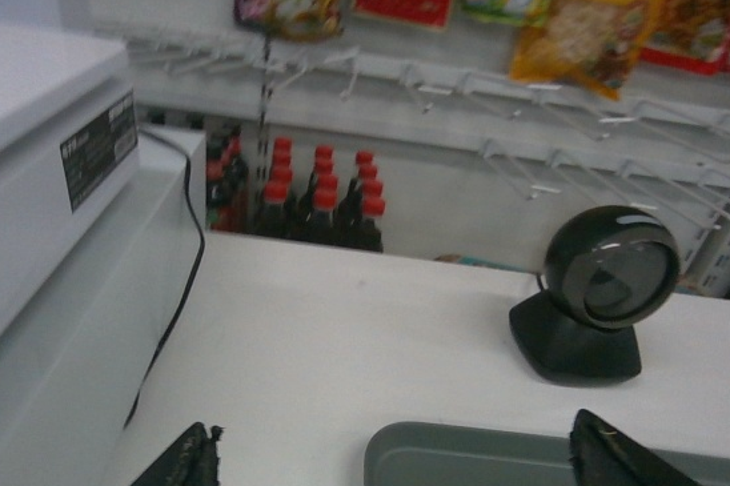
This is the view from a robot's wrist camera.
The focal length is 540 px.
Relative to the gripper, the scanner at (593, 293) is on the right.
Ignoring sideways offset, the scanner at (593, 293) is ahead of the fingertips along the approach axis by 28.3 centimetres.
